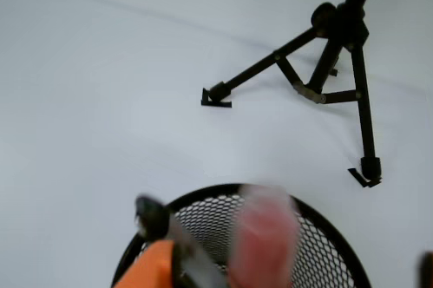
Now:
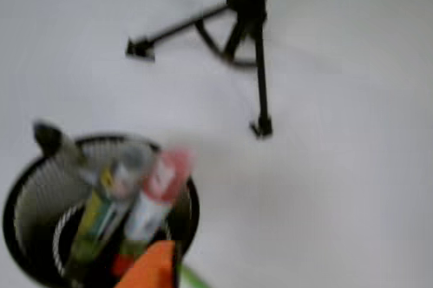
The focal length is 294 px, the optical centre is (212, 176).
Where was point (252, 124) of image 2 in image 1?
[351, 167]
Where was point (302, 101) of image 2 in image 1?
[406, 136]
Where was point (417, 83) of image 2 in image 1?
out of view
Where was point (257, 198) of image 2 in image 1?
[381, 261]
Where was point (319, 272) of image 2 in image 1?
out of view
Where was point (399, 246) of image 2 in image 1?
out of view
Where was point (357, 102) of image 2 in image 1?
out of view
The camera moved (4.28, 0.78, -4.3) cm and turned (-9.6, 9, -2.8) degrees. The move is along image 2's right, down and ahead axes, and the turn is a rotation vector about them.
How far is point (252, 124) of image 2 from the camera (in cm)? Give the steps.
In image 1: (351, 167)
Lens distortion: small
Without the rotation = (351, 167) rotated by (9.6, -9, 2.8) degrees = (301, 124)
Disparity in x = 301 - 252 = 49 px
Pixels from centre = 301 - 212 = 89 px
Depth = (focal length · move right - pixels from centre · move ahead) / disparity = (294 · 4.28 - 89 · (-4.3)) / 49 = (1258.32 - (-382.7)) / 49 = 1641.02 / 49 = 33.5 cm
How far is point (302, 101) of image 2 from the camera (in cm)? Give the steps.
In image 1: (406, 136)
Lens distortion: small
Without the rotation = (406, 136) rotated by (9.6, -9, 2.8) degrees = (353, 98)
Disparity in x = 353 - 302 = 51 px
Pixels from centre = 353 - 212 = 141 px
Depth = (focal length · move right - pixels from centre · move ahead) / disparity = (294 · 4.28 - 141 · (-4.3)) / 51 = (1258.32 - (-606.3)) / 51 = 1864.62 / 51 = 36.6 cm
